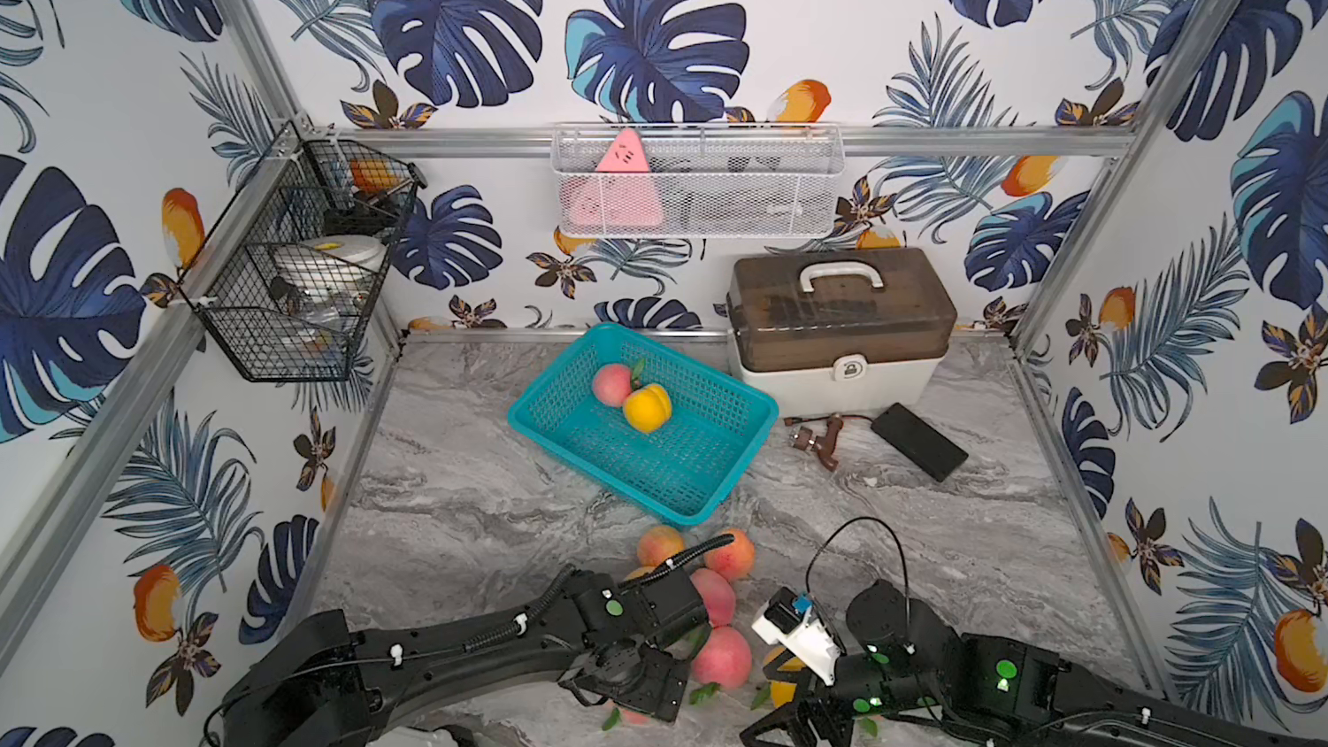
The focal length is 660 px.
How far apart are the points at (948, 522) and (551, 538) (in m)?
0.596
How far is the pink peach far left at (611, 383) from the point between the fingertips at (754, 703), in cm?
55.6
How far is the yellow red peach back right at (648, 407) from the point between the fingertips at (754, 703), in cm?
48.8
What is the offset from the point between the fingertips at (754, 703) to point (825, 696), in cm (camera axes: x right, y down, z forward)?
5.8, -4.2, -8.1
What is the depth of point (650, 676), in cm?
71.9
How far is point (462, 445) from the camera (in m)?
1.089
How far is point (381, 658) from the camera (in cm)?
45.4
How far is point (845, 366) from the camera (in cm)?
99.8
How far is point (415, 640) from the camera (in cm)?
48.1
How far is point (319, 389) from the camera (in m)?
1.038
